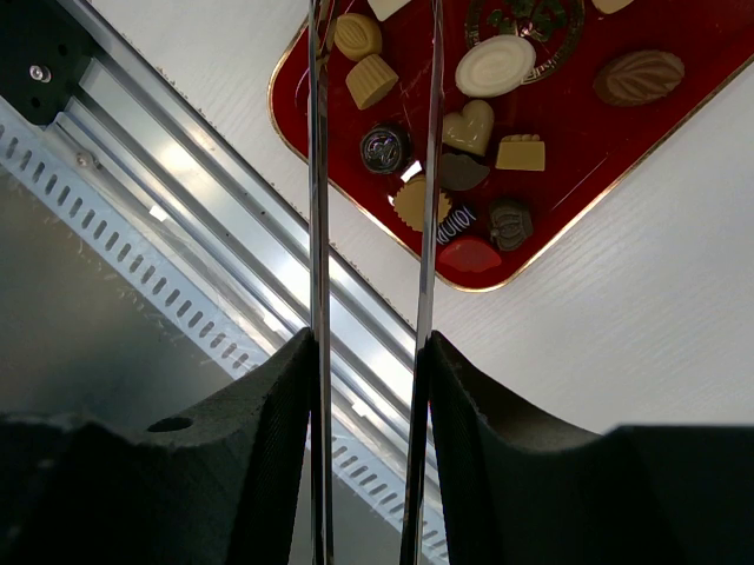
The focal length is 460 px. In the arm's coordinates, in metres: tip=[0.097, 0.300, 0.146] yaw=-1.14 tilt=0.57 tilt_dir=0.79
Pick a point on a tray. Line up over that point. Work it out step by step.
Tray: at (597, 141)
Spot straight below the gripper: (421, 245)
Gap right in the picture ~ 0.087 m
Gap up in the picture ~ 0.057 m
Picture right, in the arm's axes = (cos(yaw), sin(yaw)) = (cos(-1.14), sin(-1.14)) = (0.418, -0.909)
Picture up, in the arm's axes = (-sin(yaw), cos(yaw)) = (0.909, 0.418)
Move = gap right * picture right + gap up * picture up = 0.087 * (0.418, -0.909) + 0.057 * (0.909, 0.418) = (0.088, -0.055) m
New position = tip + move = (0.097, 0.300) + (0.088, -0.055) = (0.185, 0.245) m
Length of the move = sqrt(0.088**2 + (-0.055)**2) = 0.104 m
Lined up before moving (within 0.02 m)? 0.104 >= 0.02, so no
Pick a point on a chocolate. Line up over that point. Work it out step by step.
Chocolate: at (385, 146)
Spot straight below the gripper: (421, 245)
Gap right in the picture ~ -0.020 m
Gap up in the picture ~ 0.053 m
Picture right, in the arm's axes = (cos(yaw), sin(yaw)) = (cos(-1.14), sin(-1.14)) = (0.418, -0.909)
Picture up, in the arm's axes = (-sin(yaw), cos(yaw)) = (0.909, 0.418)
Move = gap right * picture right + gap up * picture up = -0.020 * (0.418, -0.909) + 0.053 * (0.909, 0.418) = (0.040, 0.040) m
New position = tip + move = (0.097, 0.300) + (0.040, 0.040) = (0.137, 0.340) m
Length of the move = sqrt(0.040**2 + 0.040**2) = 0.057 m
Lined up before moving (within 0.02 m)? 0.057 >= 0.02, so no
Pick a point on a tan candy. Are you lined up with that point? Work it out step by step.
Tan candy: at (370, 79)
Spot straight below the gripper: (421, 245)
Gap right in the picture ~ -0.027 m
Gap up in the picture ~ 0.085 m
Picture right, in the arm's axes = (cos(yaw), sin(yaw)) = (cos(-1.14), sin(-1.14)) = (0.418, -0.909)
Picture up, in the arm's axes = (-sin(yaw), cos(yaw)) = (0.909, 0.418)
Move = gap right * picture right + gap up * picture up = -0.027 * (0.418, -0.909) + 0.085 * (0.909, 0.418) = (0.066, 0.060) m
New position = tip + move = (0.097, 0.300) + (0.066, 0.060) = (0.163, 0.360) m
Length of the move = sqrt(0.066**2 + 0.060**2) = 0.089 m
Lined up (within 0.02 m)? 0.089 >= 0.02, so no
